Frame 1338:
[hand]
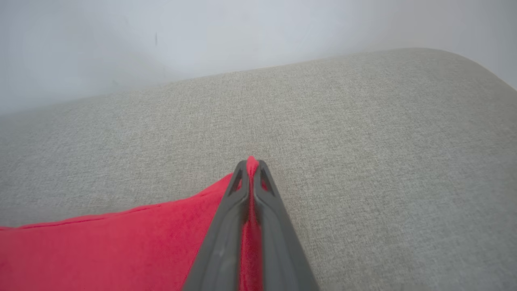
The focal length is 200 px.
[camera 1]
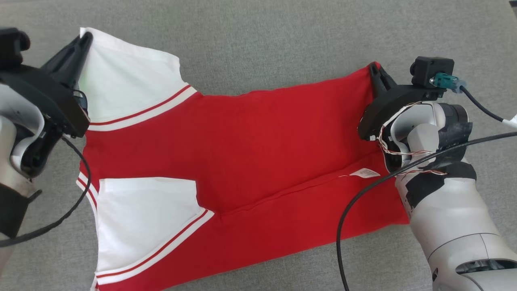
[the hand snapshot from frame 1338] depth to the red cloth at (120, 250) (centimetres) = 11
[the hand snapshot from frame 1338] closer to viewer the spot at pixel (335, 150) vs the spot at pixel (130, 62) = spot at pixel (335, 150)
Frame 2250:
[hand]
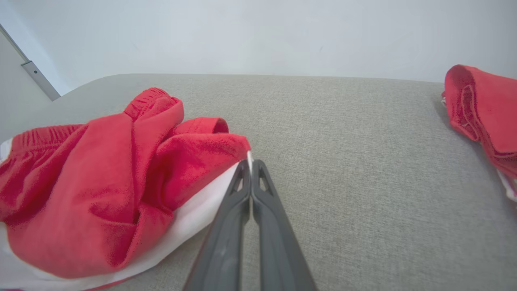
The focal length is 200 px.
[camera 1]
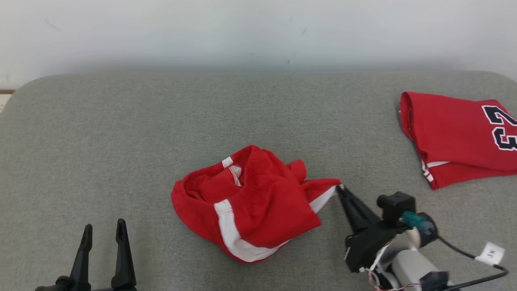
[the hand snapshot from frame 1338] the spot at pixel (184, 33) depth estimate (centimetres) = 32
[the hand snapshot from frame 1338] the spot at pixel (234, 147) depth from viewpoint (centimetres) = 15
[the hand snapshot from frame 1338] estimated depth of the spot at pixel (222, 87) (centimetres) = 21
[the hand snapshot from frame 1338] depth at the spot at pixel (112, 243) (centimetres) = 11
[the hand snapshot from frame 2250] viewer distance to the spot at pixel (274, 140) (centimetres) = 20
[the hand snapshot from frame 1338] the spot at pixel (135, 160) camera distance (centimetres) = 15
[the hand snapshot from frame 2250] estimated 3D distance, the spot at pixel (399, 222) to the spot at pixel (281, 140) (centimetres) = 12
